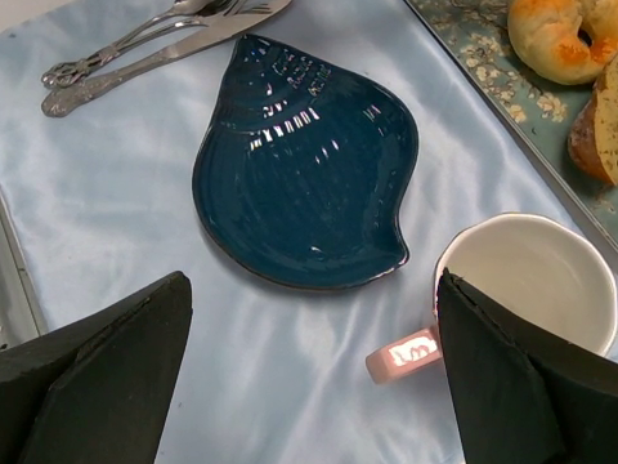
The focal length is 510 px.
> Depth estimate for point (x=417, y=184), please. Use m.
Around 0.362 m.
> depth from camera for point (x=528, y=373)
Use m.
About 0.082 m.
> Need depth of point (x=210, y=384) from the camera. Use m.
0.331 m.
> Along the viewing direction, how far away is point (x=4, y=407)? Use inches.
Looks like 2.5 in.
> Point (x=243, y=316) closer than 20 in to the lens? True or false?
True.
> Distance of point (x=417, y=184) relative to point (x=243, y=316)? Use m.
approx 0.154 m
